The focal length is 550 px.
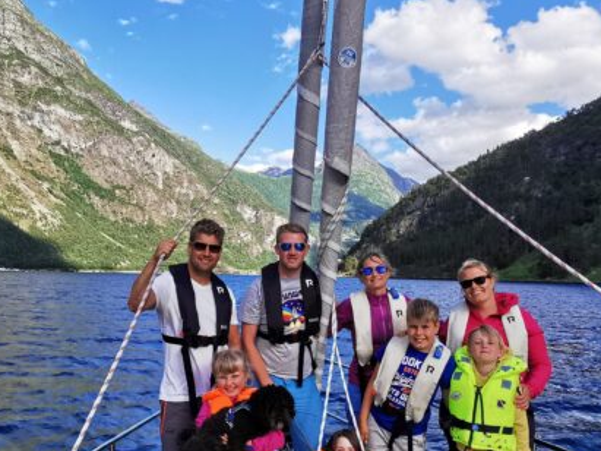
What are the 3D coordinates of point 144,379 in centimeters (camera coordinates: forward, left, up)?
(2206, 664, -655)

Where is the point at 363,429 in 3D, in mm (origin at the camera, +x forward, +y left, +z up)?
(5048, -570, -1934)

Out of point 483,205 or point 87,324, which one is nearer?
point 483,205

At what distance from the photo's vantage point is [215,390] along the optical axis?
13.8ft

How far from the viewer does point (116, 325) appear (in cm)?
3887

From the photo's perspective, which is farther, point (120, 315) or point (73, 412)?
point (120, 315)

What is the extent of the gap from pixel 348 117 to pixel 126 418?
13.7m

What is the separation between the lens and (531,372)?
5.08 meters

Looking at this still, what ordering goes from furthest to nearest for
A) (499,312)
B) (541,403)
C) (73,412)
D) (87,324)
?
(87,324)
(541,403)
(73,412)
(499,312)

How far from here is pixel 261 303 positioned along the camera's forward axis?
4973 mm

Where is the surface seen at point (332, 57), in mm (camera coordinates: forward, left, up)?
(5363, -270, 1540)

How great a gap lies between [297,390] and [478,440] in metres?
1.62

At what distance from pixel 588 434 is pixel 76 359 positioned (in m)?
20.9

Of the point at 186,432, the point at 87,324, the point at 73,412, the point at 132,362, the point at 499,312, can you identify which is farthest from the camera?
the point at 87,324

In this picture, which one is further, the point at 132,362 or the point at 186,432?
the point at 132,362

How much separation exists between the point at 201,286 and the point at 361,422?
198 cm

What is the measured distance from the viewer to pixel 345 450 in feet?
15.6

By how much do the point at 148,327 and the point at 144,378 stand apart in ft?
55.4

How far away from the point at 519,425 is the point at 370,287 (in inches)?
68.9

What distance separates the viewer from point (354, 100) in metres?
5.39

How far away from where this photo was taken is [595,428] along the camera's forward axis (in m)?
16.5

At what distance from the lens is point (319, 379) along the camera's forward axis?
549 cm

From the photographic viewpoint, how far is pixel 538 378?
495cm
